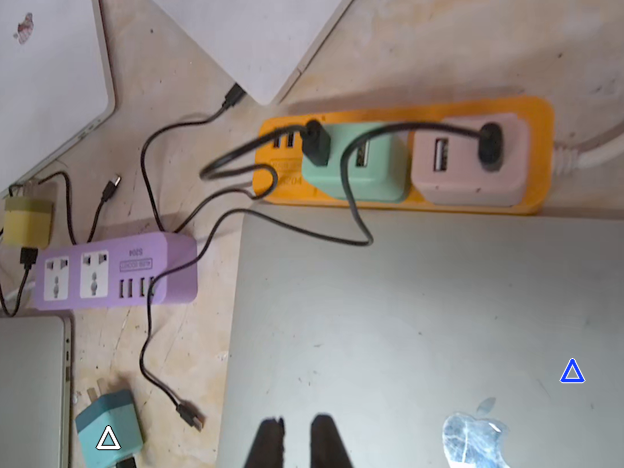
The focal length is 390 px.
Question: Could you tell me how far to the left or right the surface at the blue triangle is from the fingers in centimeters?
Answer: 12.6 centimeters right

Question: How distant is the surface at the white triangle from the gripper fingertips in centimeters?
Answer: Roughly 25.3 centimeters

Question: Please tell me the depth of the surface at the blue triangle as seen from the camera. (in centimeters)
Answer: Roughly 17.4 centimeters

